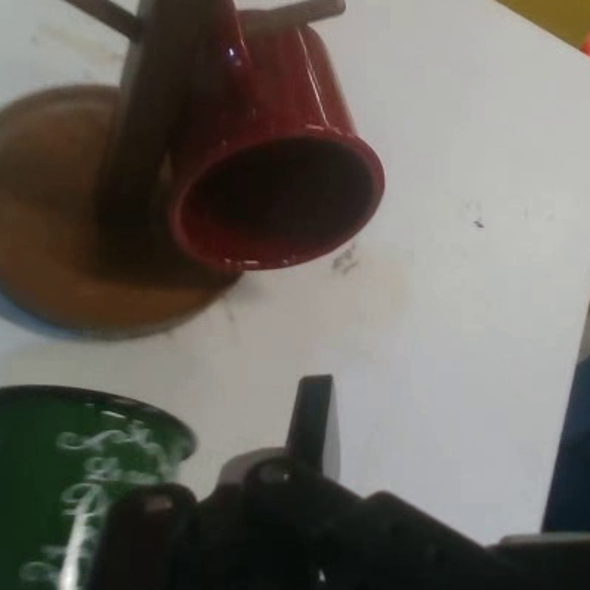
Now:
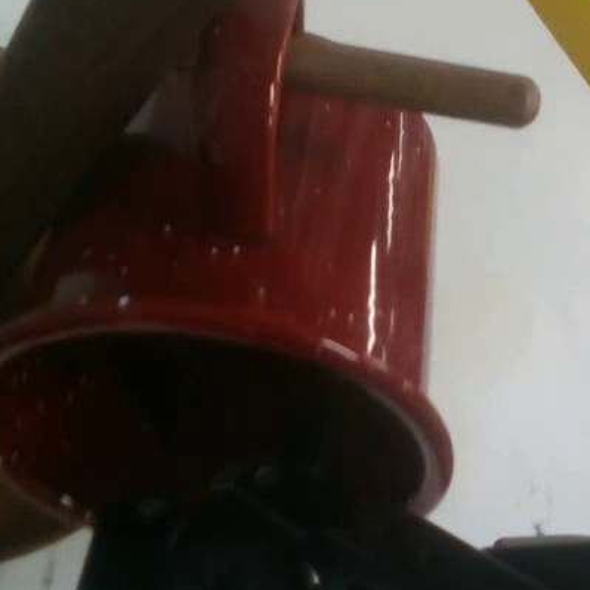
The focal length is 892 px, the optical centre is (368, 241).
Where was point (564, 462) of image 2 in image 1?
[482, 187]
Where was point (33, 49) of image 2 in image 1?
[145, 66]
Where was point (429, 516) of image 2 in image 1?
[412, 239]
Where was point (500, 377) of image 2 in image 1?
[425, 155]
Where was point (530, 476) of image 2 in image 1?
[463, 201]
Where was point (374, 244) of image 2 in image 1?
[308, 88]
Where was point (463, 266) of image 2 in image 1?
[377, 102]
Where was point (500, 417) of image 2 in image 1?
[433, 177]
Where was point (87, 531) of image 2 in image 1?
[240, 298]
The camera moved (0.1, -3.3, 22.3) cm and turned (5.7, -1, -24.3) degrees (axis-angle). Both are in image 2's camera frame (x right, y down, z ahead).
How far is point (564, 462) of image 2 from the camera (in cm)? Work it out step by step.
In image 1: (482, 187)
Lens distortion: small
With the camera's turn undone = (482, 187) rotated by (-5.7, 1, 24.3) degrees = (491, 328)
Disparity in y = 328 - 462 = -134 px
Pixels from centre = 328 - 241 = 87 px
Depth = (focal length · move down - pixels from centre · move ahead) / disparity = (892 · (-3.3) - 87 · 22.3) / (-134) = (-2943.6 - 1940.1) / (-134) = -4883.7 / (-134) = 36.4 cm
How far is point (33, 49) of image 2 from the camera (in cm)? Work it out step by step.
In image 1: (145, 66)
Lens distortion: small
With the camera's turn undone = (145, 66) rotated by (-5.7, 1, 24.3) degrees = (236, 84)
Disparity in x = 236 - 33 = 203 px
Pixels from centre = 236 - 368 = -132 px
Depth = (focal length · move right - pixels from centre · move ahead) / disparity = (892 · 0.1 - (-132) · 22.3) / 203 = (89.2 - (-2943.6)) / 203 = 3032.8 / 203 = 14.9 cm
